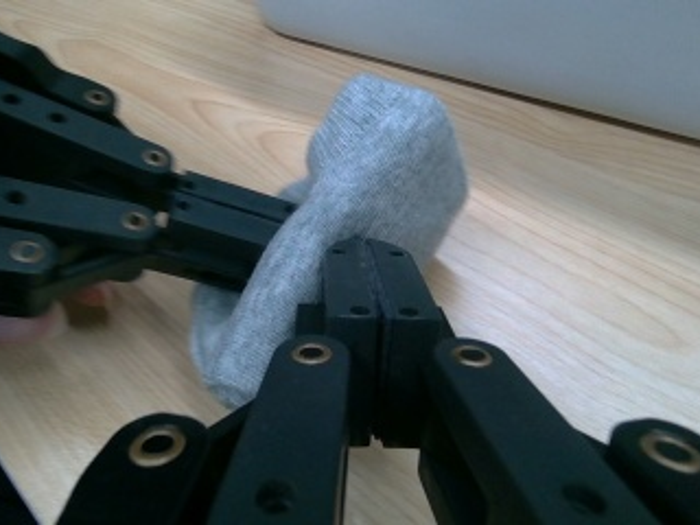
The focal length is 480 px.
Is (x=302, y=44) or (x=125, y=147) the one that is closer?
(x=125, y=147)

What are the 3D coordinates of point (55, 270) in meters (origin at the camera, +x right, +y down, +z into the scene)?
(-0.062, 0.002, 0.096)

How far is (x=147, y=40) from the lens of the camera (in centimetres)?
25.1

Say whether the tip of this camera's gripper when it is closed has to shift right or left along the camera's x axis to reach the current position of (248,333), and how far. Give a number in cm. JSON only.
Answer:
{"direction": "left", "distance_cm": 2.2}

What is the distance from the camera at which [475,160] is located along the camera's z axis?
6.61 inches

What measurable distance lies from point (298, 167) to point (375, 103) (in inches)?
3.54

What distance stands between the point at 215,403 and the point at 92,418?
39 millimetres

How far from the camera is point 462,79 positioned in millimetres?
193

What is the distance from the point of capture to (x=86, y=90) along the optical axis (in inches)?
4.84

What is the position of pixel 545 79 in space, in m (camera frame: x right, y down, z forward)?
(0.067, -0.063, 0.167)

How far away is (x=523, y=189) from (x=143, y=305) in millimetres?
131

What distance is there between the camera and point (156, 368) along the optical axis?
0.459 ft

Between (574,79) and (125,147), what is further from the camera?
(574,79)

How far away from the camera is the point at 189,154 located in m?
0.193

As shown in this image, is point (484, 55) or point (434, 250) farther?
point (484, 55)

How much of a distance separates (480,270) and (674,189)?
6.6 cm

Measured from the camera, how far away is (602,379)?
121 millimetres

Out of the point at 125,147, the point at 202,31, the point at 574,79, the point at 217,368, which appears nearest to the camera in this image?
the point at 217,368

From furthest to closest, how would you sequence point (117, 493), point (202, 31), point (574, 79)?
point (202, 31)
point (574, 79)
point (117, 493)

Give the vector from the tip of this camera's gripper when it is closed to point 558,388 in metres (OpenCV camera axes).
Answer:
(0.050, 0.025, 0.008)

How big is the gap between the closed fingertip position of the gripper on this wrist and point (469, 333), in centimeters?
3.8

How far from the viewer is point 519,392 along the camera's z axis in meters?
0.063

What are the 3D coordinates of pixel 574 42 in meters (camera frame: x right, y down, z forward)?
(0.070, -0.069, 0.152)

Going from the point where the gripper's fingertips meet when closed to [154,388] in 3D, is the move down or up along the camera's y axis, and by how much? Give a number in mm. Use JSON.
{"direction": "down", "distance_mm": 31}

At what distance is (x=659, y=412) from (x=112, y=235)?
13.1cm

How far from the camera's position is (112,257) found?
104mm

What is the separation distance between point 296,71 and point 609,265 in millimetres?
151
